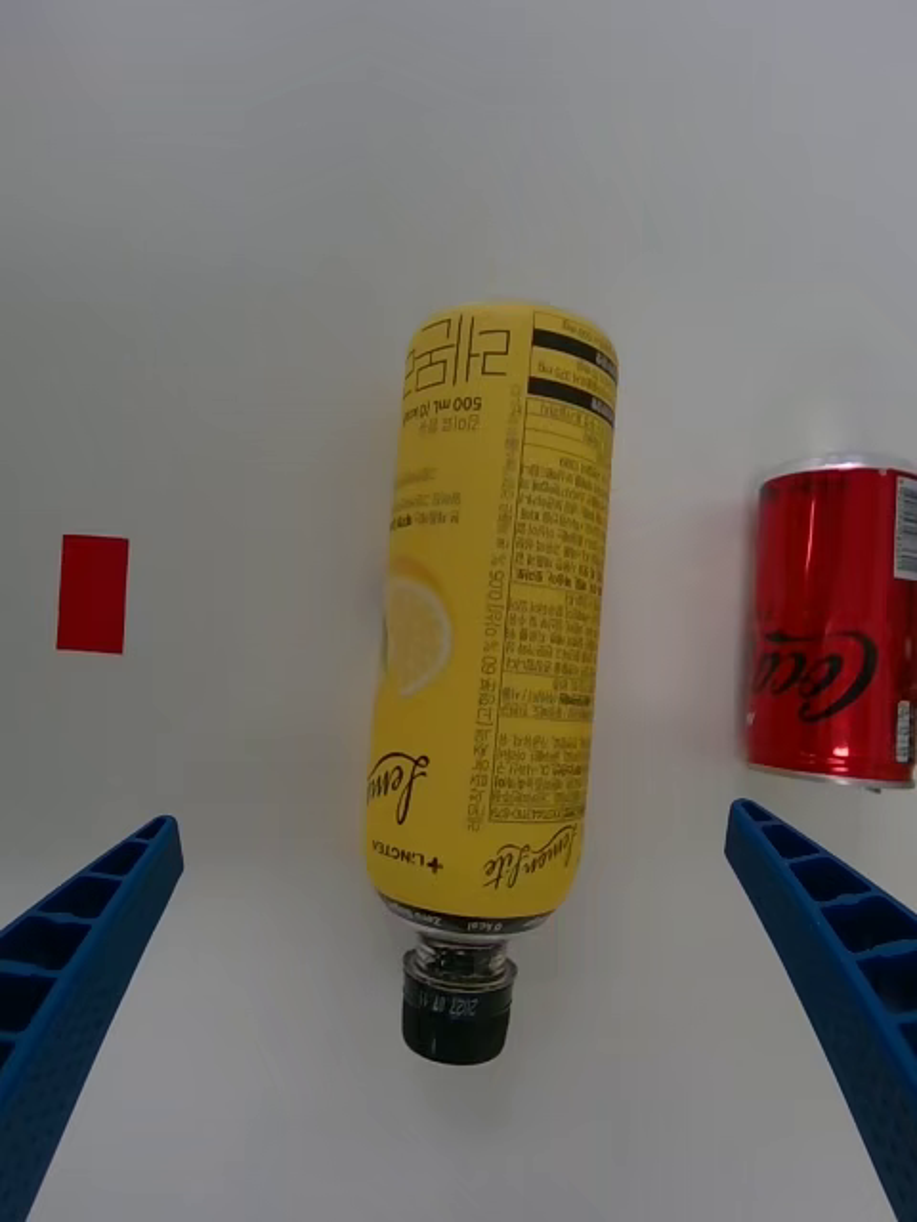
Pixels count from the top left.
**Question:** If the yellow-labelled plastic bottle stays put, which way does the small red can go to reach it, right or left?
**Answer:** Left

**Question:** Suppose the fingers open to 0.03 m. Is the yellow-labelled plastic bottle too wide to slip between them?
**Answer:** Yes

